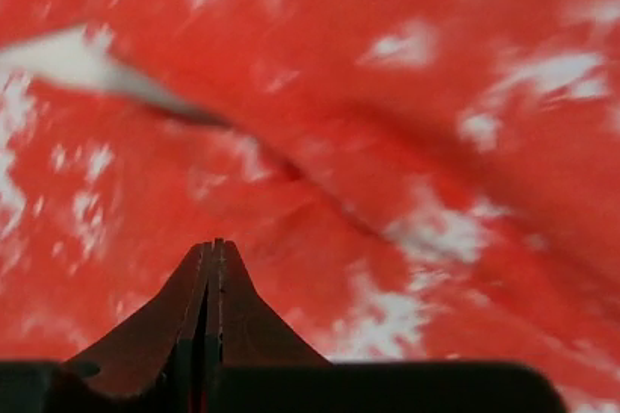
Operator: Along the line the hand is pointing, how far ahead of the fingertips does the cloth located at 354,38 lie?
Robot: About 15.4 cm
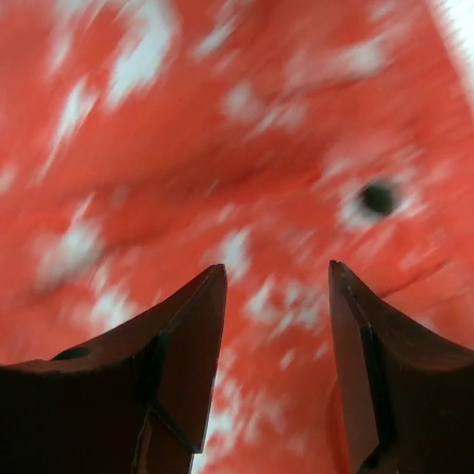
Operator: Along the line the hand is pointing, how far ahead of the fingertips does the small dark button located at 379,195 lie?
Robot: About 5.8 cm
